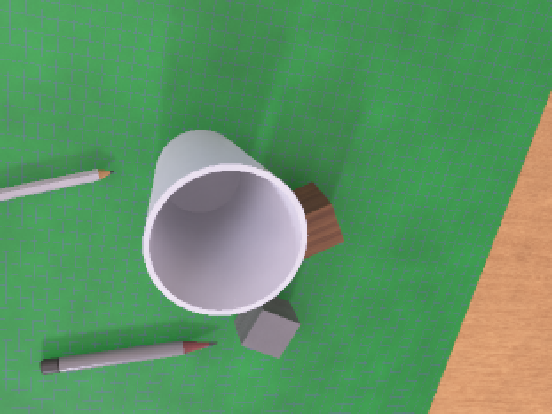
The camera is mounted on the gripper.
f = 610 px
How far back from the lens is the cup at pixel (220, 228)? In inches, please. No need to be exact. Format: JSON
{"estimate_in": 15}
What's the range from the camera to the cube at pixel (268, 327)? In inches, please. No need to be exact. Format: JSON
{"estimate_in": 16}
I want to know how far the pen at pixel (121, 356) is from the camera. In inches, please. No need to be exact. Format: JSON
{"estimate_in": 16}
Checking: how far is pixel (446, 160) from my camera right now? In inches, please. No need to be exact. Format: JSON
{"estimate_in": 17}
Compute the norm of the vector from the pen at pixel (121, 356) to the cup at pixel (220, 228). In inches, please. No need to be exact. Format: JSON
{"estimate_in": 5}
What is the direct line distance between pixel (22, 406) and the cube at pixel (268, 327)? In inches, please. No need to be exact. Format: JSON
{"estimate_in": 7}
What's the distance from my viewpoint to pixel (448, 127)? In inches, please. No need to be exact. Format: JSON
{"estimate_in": 16}
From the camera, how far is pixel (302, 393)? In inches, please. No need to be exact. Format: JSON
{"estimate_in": 19}
